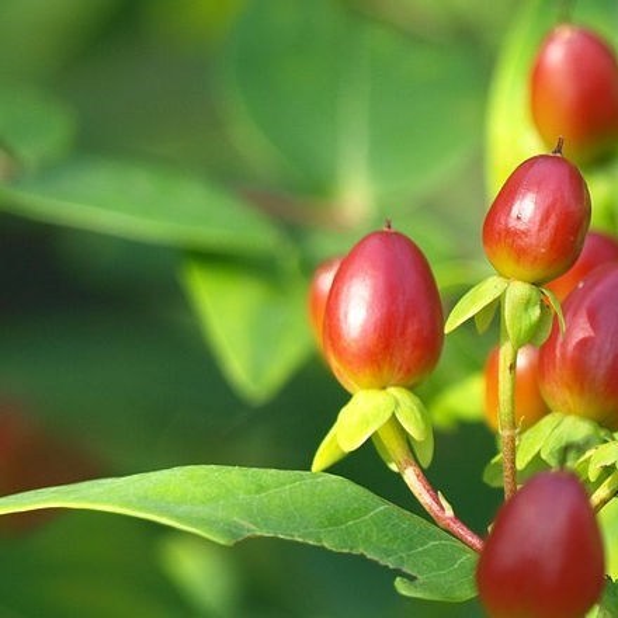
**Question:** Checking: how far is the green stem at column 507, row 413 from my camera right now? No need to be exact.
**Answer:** Approximately 7 inches.

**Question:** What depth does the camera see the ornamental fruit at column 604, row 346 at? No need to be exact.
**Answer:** Approximately 7 inches.

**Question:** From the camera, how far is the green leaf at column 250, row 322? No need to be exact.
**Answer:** Approximately 10 inches.

